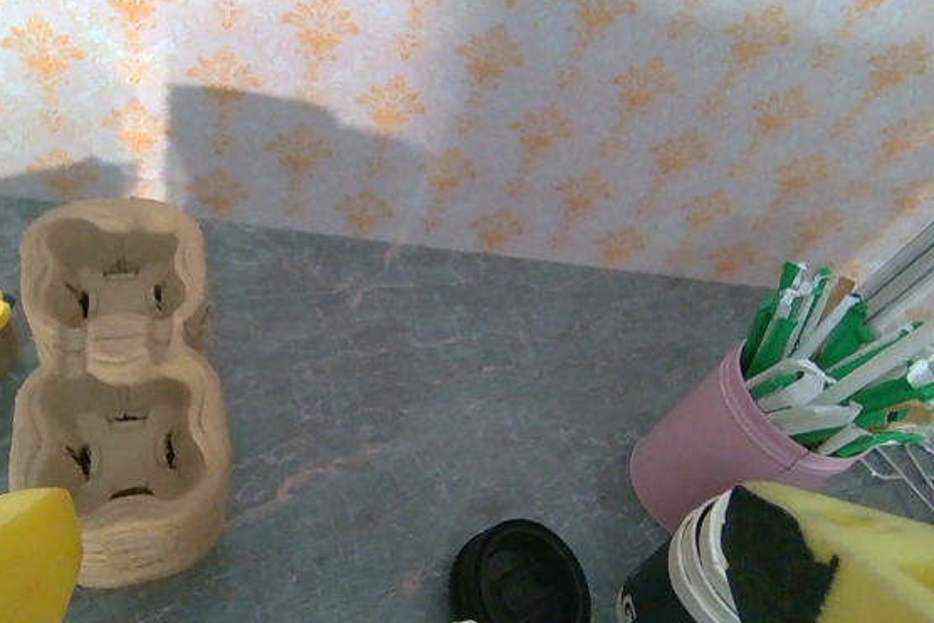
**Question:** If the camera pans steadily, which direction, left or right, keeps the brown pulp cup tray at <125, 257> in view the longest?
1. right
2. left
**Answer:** 2

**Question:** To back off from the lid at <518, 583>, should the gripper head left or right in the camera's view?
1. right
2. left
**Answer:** 2

